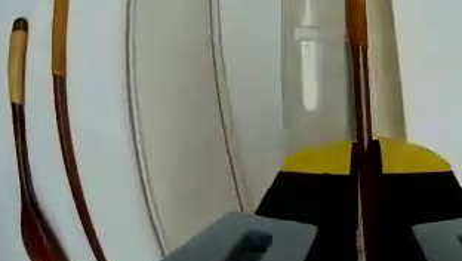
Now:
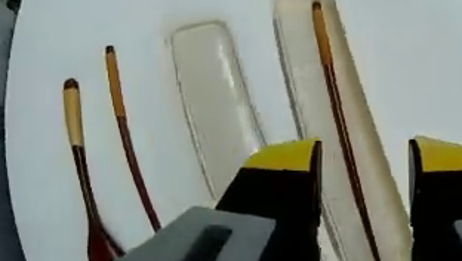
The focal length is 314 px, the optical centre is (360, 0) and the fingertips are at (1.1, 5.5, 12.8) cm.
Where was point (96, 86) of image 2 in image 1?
[43, 33]
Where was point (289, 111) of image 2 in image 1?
[278, 87]
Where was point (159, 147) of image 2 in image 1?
[92, 117]
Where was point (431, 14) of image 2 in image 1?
out of view
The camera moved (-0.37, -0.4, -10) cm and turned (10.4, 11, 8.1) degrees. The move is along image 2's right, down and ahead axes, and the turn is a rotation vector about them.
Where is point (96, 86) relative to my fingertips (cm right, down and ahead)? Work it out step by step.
Same point in image 1: (43, 33)
Lens distortion: too large to triangulate
Estimated depth ≈ 17.4 cm
Right of the camera ≈ -20.6 cm
Down from the camera ≈ 6.7 cm
Offset = (right, down, depth) − fingertips = (-20.6, 6.7, 17.4) − (1.1, 5.5, 12.8) = (-21.7, 1.2, 4.6) cm
Would closing now pinch that exact spot? no
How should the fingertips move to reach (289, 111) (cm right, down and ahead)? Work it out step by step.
Same point in image 1: (278, 87)
Lens distortion: small
Corrected for the turn = (278, 87) rotated by (-10.4, -11, -8.1) degrees = (220, 179)
Parallax in x = 220 − 289 = -69 px
Pixels from centre = 220 − 360 = -140 px
Depth = (focal length × move right − pixels from centre × move ahead) / parallax = (314 × (-0.37) − (-140) × (-10)) / (-69) = (-116.18 − 1400) / (-69) = -1516.18 / (-69) = 22.0 cm
Right of the camera ≈ -5.3 cm
Down from the camera ≈ 8.3 cm
Offset = (right, down, depth) − fingertips = (-5.3, 8.3, 22.0) − (1.1, 5.5, 12.8) = (-6.4, 2.8, 9.2) cm
Would closing now pinch that exact spot? no
